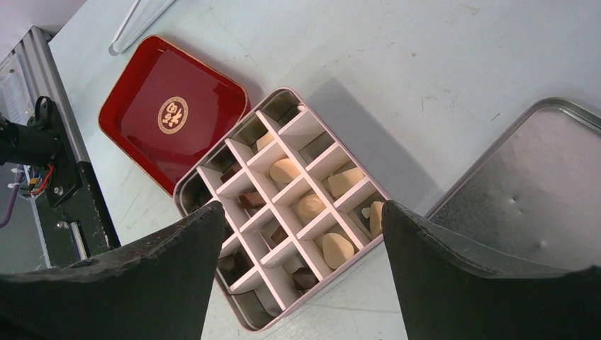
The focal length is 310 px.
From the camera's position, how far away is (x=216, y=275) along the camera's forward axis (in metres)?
0.307

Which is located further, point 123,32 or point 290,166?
point 123,32

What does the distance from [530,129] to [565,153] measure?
0.034m

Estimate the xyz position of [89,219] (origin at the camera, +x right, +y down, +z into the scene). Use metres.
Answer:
(-0.329, 0.076, 0.465)

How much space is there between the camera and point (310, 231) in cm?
28.3

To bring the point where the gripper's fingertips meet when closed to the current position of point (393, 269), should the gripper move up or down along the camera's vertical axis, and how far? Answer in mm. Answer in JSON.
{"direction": "down", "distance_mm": 25}

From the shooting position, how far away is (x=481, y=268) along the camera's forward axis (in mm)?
69

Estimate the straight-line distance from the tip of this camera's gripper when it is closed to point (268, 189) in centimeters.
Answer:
17.1

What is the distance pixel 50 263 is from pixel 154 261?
545 mm

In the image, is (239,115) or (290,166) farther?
(239,115)

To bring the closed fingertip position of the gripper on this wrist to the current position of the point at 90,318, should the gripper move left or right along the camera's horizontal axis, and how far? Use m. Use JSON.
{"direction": "left", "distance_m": 0.040}

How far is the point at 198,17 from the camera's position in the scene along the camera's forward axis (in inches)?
18.03

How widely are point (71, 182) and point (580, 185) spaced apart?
64.7cm

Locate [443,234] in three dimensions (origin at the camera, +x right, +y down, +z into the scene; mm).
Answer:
(45, 21, 98)

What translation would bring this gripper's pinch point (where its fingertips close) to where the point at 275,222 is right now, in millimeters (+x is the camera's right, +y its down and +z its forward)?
(-29, 37, 173)

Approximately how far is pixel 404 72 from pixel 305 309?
0.275 meters

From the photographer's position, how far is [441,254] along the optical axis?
0.085 meters

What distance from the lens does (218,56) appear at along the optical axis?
42.9cm

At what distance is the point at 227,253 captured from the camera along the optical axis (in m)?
0.325

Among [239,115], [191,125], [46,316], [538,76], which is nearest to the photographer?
[46,316]

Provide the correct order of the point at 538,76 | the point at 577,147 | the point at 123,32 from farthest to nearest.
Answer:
the point at 123,32
the point at 538,76
the point at 577,147

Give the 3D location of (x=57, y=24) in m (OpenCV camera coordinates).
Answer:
(-0.526, -0.312, 0.644)

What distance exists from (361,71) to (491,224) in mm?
205

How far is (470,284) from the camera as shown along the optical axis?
0.230ft

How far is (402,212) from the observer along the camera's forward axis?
0.122 metres

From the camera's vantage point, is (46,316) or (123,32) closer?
(46,316)

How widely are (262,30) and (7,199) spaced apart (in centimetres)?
55.7
